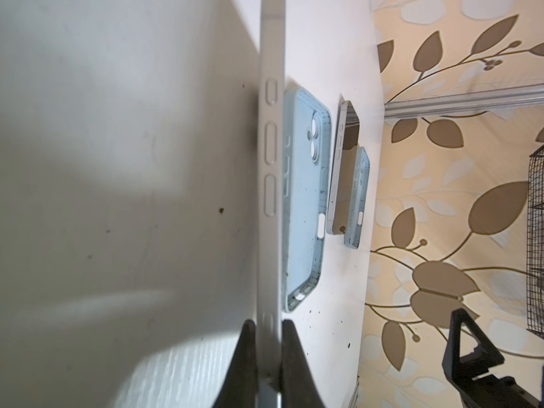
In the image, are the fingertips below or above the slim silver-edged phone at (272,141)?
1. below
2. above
1. below
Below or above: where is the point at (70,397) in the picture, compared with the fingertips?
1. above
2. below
2. below
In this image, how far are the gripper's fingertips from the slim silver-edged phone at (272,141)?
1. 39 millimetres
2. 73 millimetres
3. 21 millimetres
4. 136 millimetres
2. 73 millimetres
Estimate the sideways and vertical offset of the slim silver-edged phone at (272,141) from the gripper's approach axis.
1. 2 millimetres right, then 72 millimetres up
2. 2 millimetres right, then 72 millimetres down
1. 2 millimetres right, then 72 millimetres up
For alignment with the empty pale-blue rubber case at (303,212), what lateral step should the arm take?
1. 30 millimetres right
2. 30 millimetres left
1. 30 millimetres right
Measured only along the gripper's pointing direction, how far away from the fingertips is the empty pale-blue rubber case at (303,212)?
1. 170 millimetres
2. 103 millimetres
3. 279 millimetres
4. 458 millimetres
2. 103 millimetres
